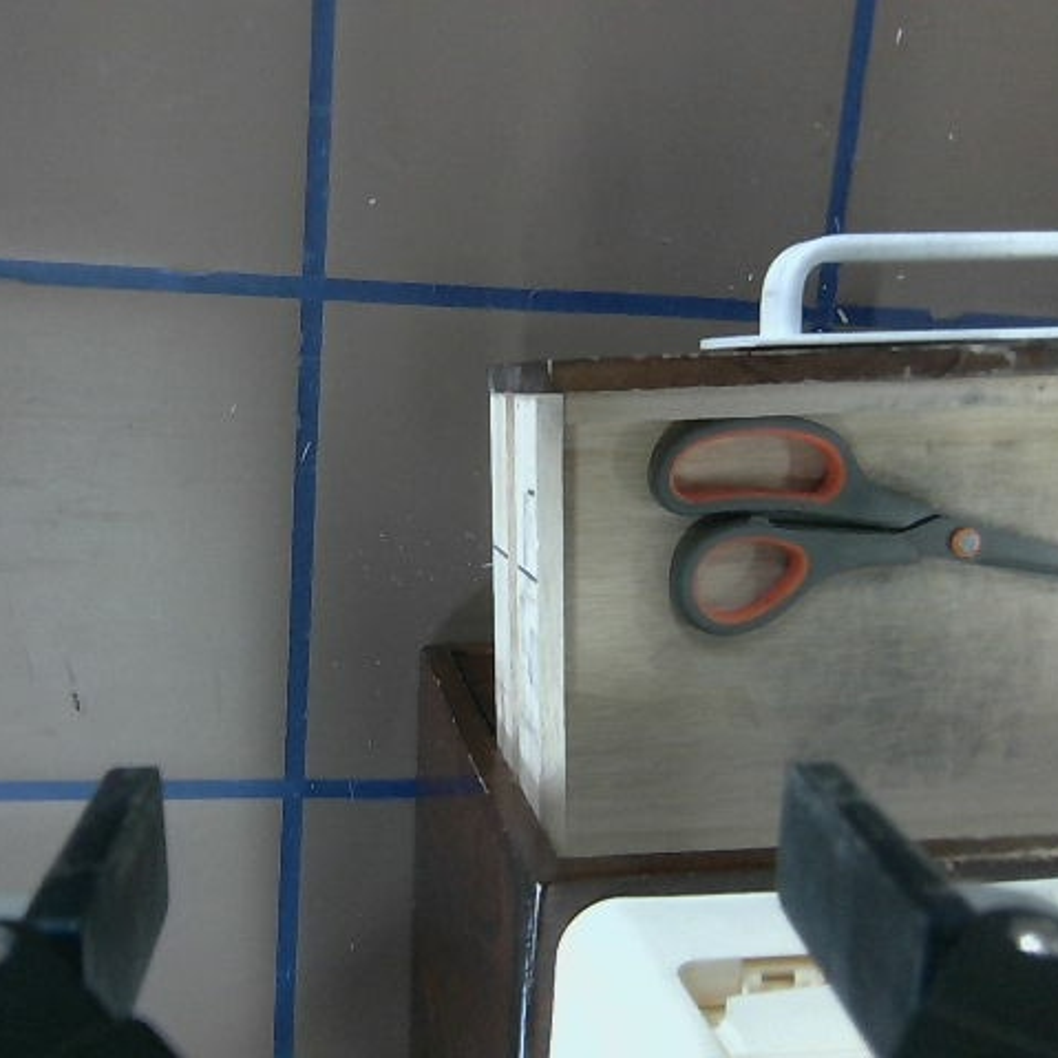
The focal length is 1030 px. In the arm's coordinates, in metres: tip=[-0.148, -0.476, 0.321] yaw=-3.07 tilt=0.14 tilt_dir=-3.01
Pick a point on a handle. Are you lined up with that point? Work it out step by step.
Handle: pixel (741, 570)
Spot straight below the gripper: (341, 474)
Gap right in the image ≈ 0.135 m
Gap up in the image ≈ -0.021 m
Image right, in the arm's axes = (cos(yaw), sin(yaw)) = (cos(-3.07), sin(-3.07)) = (-0.997, -0.072)
Image up, in the arm's axes = (-sin(yaw), cos(yaw)) = (0.072, -0.997)
Move = gap right * image right + gap up * image up = 0.135 * (-0.997, -0.072) + (-0.021) * (0.072, -0.997) = (-0.136, 0.011) m
Goal = tip + move = (-0.148, -0.476) + (-0.136, 0.011) = (-0.284, -0.465) m
Distance to move = sqrt((-0.136)^2 + 0.011^2) = 0.136 m
Lined up (within 0.02 m)? 0.136 >= 0.02, so no
